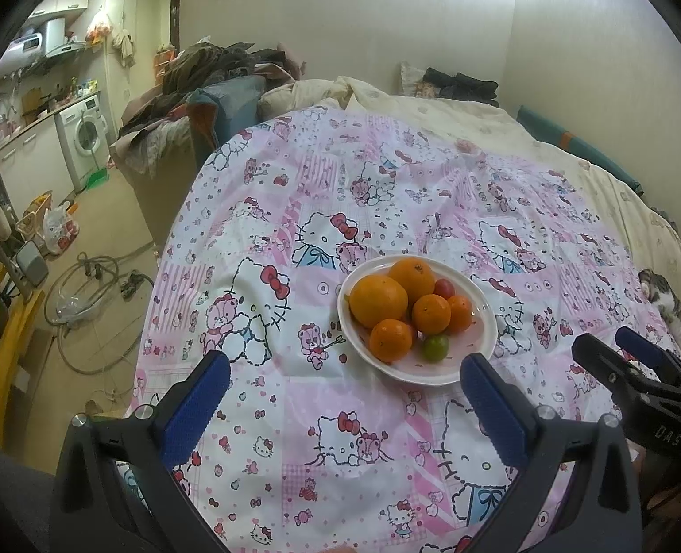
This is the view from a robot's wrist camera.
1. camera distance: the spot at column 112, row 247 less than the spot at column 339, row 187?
no
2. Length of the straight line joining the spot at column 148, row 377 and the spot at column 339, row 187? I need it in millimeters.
462 millimetres
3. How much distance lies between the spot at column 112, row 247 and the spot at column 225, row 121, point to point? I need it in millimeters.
1170 millimetres
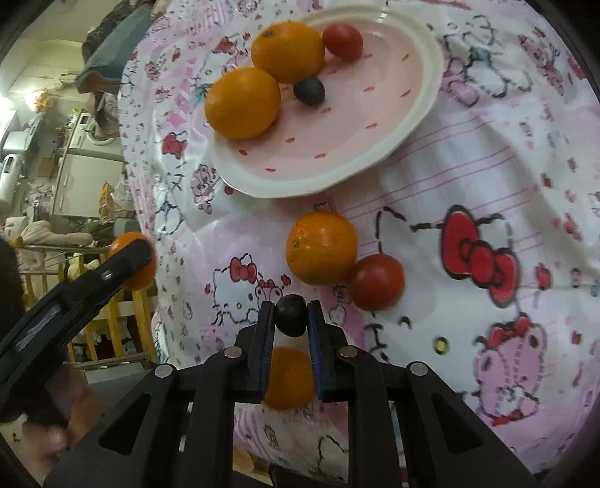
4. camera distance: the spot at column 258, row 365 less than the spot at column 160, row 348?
yes
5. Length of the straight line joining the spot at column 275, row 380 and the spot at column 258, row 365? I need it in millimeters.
64 millimetres
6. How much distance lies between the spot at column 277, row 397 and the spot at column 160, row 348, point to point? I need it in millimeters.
248 millimetres
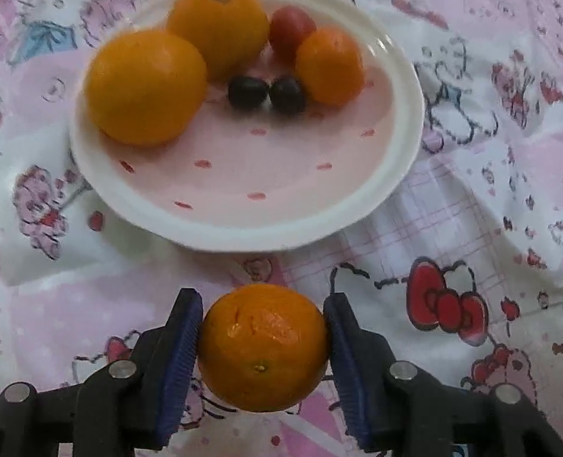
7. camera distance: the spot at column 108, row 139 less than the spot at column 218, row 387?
no
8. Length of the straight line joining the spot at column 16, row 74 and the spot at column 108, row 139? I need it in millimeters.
100 millimetres
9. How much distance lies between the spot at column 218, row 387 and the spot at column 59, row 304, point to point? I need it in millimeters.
102 millimetres
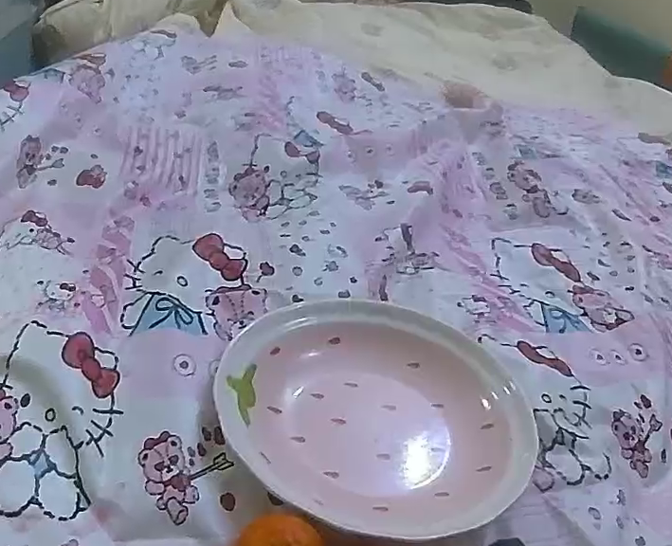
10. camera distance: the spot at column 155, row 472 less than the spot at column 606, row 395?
yes
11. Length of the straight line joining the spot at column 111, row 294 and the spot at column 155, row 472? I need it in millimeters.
157 millimetres
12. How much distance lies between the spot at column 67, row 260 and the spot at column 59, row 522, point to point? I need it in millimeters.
224 millimetres
